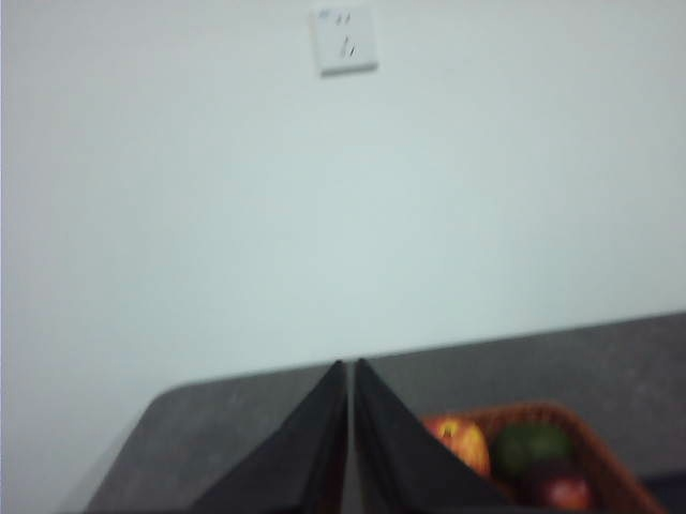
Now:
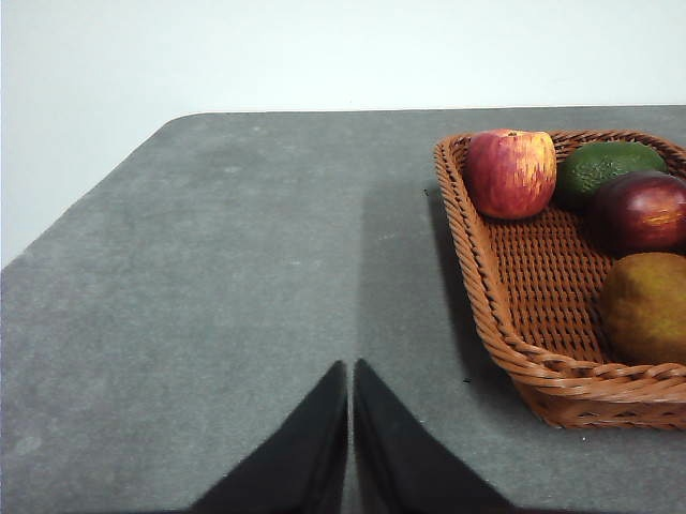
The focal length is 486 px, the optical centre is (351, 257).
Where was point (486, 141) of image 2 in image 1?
hidden
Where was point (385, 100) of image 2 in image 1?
[343, 352]
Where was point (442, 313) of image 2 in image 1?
out of view
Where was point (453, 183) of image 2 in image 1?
hidden
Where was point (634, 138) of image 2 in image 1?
[544, 412]
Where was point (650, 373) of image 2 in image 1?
out of view
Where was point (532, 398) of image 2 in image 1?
out of view
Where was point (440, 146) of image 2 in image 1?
hidden
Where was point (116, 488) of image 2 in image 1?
out of view
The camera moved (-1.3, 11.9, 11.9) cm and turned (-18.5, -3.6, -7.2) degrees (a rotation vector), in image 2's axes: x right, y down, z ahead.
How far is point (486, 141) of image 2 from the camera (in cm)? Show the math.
Match in image 1: hidden, so can't triangulate
Depth by eye: about 37.6 cm
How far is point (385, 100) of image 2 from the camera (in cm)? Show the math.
Match in image 1: (343, 352)
Lens distortion: small
With the camera's turn undone = (343, 352) rotated by (18.5, 3.6, 7.2) degrees = (372, 194)
Parallax in y = 194 - 100 = 94 px
Pixels from centre = 194 - 257 = -63 px
Depth = (focal length * move down - pixels from centre * move ahead) / parallax = (486 * 11.9 - (-63) * 11.9) / 94 = (5783.4 - (-749.7)) / 94 = 6533.1 / 94 = 69.5 cm
